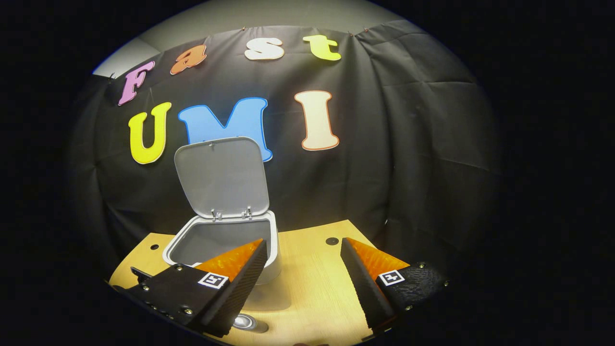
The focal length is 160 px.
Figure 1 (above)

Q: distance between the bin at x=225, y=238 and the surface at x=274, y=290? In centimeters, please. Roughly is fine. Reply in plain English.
The estimated distance from the surface at x=274, y=290 to the bin at x=225, y=238 is 24 cm.
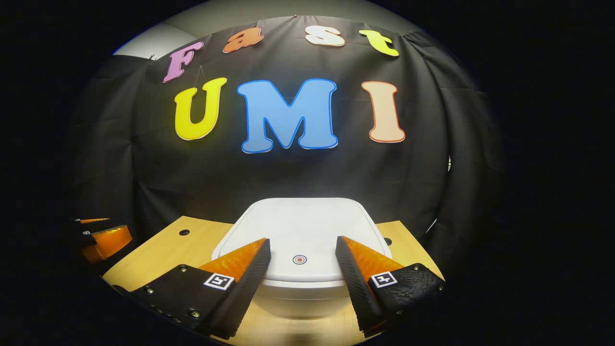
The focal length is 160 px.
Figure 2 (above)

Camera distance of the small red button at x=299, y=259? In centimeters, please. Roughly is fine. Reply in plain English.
The camera sees the small red button at x=299, y=259 at a depth of 14 cm.
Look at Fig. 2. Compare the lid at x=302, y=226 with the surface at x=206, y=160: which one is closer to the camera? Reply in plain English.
Of the lid at x=302, y=226 and the surface at x=206, y=160, the shallower in depth is the lid at x=302, y=226.
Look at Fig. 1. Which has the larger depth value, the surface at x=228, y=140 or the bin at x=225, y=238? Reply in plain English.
Of the surface at x=228, y=140 and the bin at x=225, y=238, the camera is farther from the bin at x=225, y=238.
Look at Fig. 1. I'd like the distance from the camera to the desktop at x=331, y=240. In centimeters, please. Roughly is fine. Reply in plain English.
The distance from the camera to the desktop at x=331, y=240 comes out to 60 cm.
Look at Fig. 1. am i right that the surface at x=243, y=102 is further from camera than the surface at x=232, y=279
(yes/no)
Yes
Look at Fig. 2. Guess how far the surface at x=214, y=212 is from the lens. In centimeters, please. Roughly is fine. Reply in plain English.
The image puts the surface at x=214, y=212 at a depth of 59 cm.
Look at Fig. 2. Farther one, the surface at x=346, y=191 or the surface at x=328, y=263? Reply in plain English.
As for the surface at x=346, y=191 and the surface at x=328, y=263, the farther away is the surface at x=346, y=191.
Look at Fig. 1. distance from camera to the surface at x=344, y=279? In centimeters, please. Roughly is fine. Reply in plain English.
Seen from the camera, the surface at x=344, y=279 lies at a depth of 37 cm.
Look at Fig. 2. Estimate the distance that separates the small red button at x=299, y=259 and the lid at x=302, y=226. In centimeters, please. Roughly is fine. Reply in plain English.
The vector from the small red button at x=299, y=259 to the lid at x=302, y=226 has a length of 7 cm.
